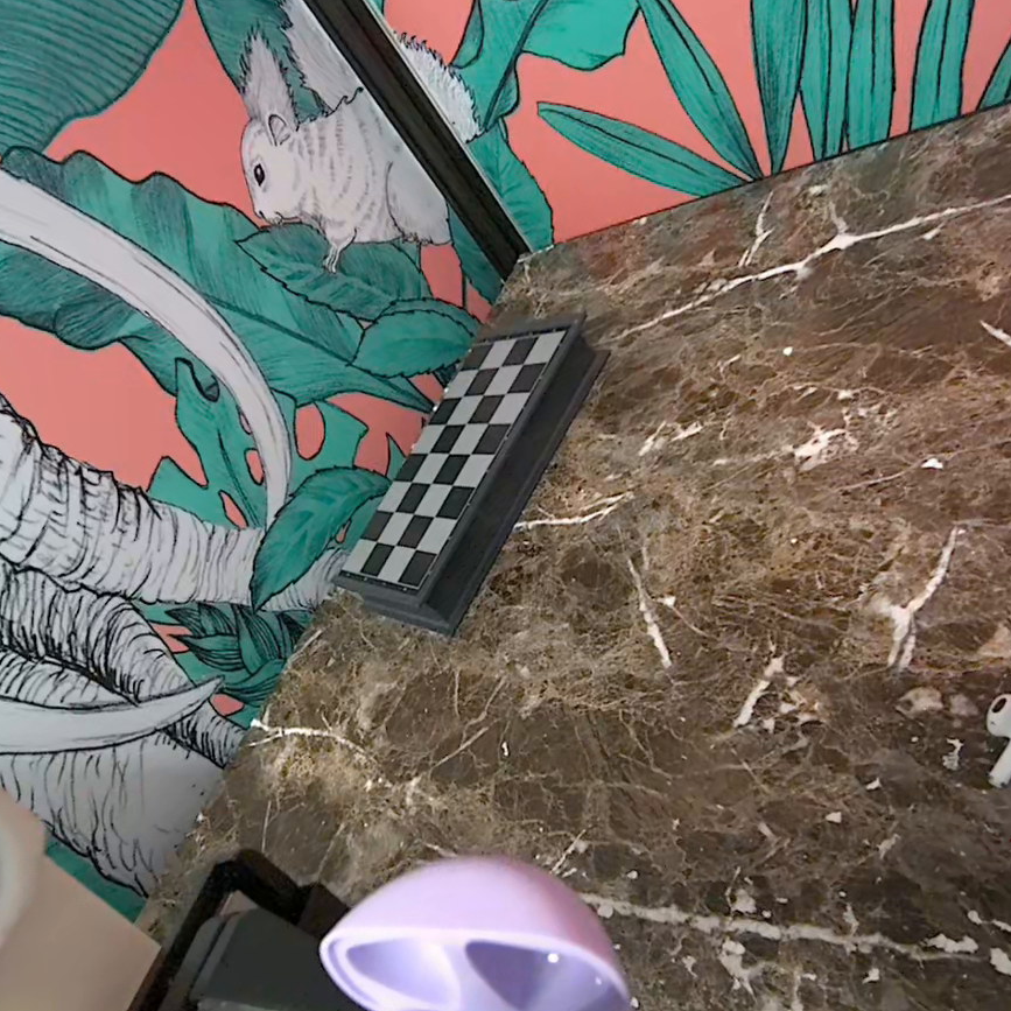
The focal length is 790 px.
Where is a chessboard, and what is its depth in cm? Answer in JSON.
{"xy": [462, 485], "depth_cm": 58.6}
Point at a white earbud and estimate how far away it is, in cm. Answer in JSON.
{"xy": [1006, 718], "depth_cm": 29.9}
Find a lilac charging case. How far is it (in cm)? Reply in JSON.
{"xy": [470, 952], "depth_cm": 10.6}
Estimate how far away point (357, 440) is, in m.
0.770
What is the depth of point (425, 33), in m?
0.691
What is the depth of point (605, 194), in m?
0.731
